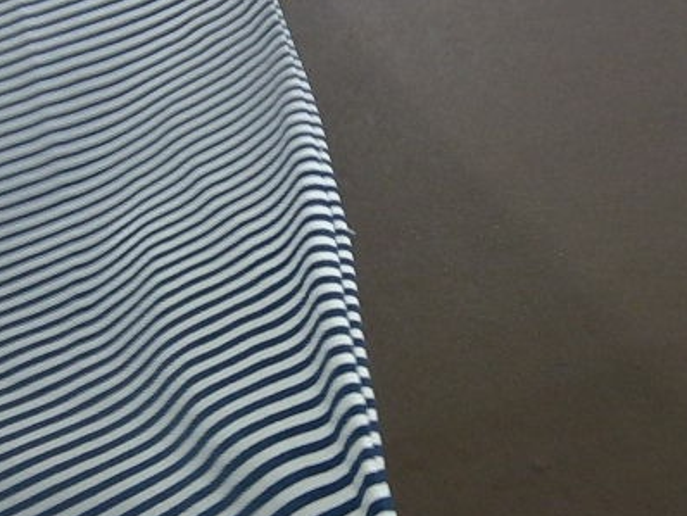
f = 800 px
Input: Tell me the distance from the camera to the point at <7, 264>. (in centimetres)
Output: 29.5 cm
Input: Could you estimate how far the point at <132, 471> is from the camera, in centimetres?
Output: 25.5 cm
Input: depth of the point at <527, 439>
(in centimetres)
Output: 28.2 cm
